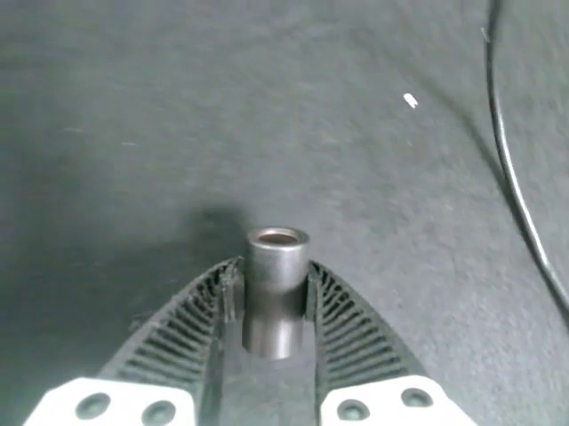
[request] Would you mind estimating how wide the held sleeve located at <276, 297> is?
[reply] It measures about 1.8 cm.
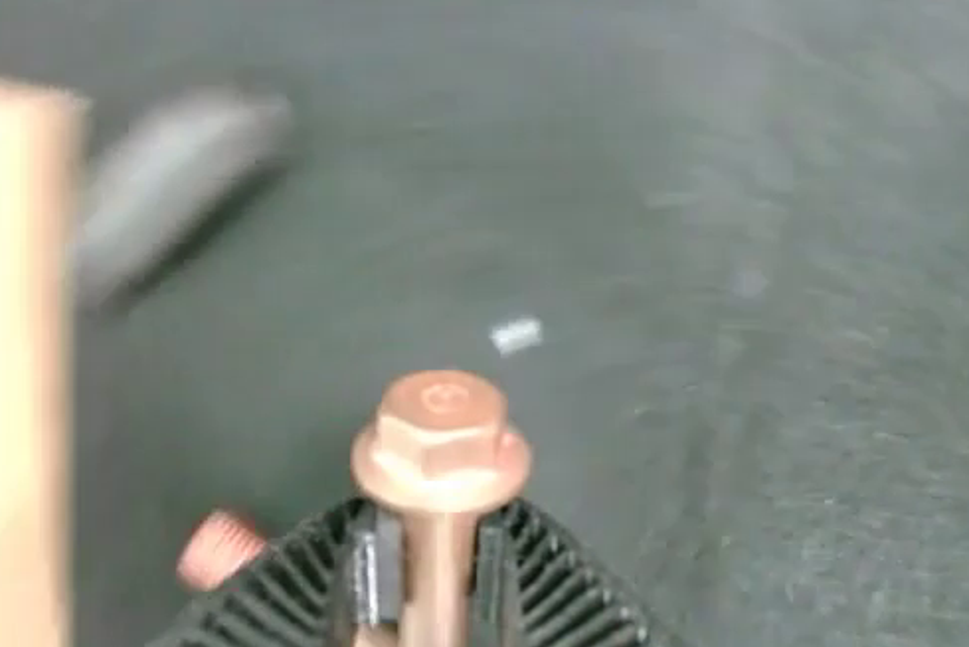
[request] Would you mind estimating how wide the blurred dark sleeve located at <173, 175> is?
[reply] It measures about 2.2 cm.
